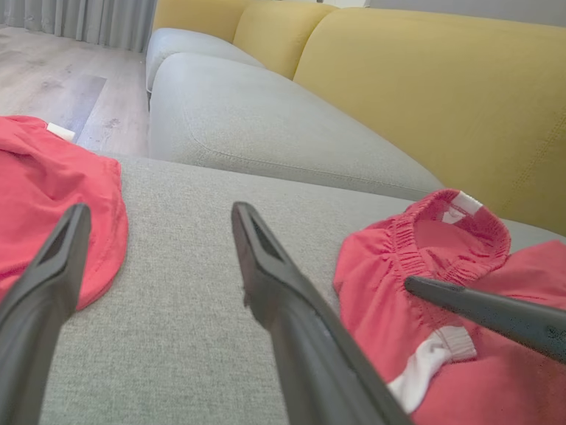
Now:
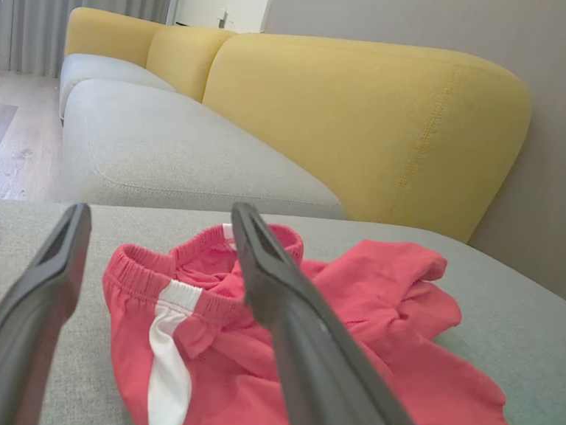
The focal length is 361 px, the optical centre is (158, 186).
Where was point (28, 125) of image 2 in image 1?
[116, 97]
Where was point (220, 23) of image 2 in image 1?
out of view
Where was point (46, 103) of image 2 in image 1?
[132, 77]
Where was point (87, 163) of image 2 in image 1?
[184, 130]
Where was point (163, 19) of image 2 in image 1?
out of view
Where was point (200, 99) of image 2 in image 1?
[290, 76]
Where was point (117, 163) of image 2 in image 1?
[214, 132]
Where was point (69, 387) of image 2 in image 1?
[204, 305]
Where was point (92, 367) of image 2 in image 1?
[221, 293]
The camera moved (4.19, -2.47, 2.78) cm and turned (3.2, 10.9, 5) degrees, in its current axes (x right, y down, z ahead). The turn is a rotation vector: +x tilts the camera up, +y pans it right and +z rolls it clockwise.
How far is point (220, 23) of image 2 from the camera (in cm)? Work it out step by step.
In image 1: out of view, so can't triangulate
Estimated depth ≈ 231.9 cm
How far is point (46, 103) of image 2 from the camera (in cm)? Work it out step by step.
In image 1: (132, 77)
Lens distortion: small
With the camera's turn undone = (132, 77) rotated by (-3.2, -10.9, -5) degrees = (53, 101)
Shift in x = 53 − 46 = 7 px, too small to triangulate
Estimated depth ≈ 240.1 cm
